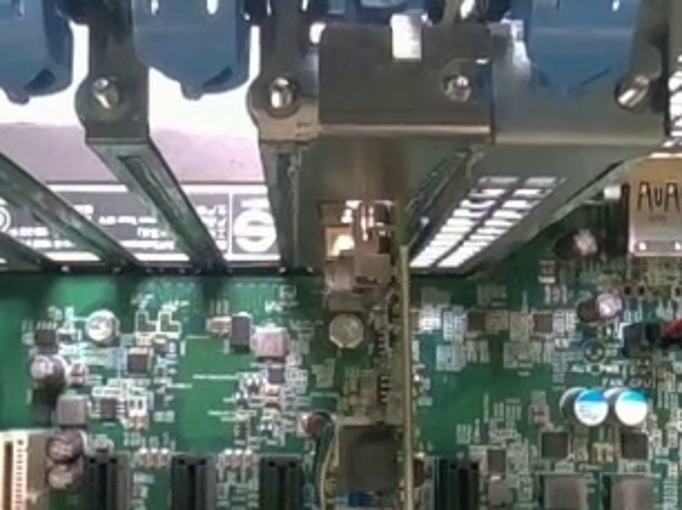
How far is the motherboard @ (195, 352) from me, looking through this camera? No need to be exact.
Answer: 21 centimetres
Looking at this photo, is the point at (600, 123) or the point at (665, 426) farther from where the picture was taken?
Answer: The point at (665, 426)
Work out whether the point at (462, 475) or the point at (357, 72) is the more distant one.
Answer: The point at (462, 475)
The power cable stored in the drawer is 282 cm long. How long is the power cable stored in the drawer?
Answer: The power cable stored in the drawer is 282 cm long.
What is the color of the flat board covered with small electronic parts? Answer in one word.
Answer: Green
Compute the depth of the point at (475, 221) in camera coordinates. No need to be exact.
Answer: 15 centimetres
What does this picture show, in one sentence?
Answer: It shows the inside of a computer, with a circuit board, expansion slots and metal brackets at the back of the case.
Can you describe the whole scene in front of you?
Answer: I'm looking into the inside of a computer case, with a green circuit board full of small electronic components filling the lower part of the view. Along the top are metal slot brackets with blue plastic pieces above them, and a card stands upright in one of the slots. Bright light comes through the openings between the brackets, where a label with white print can be seen.
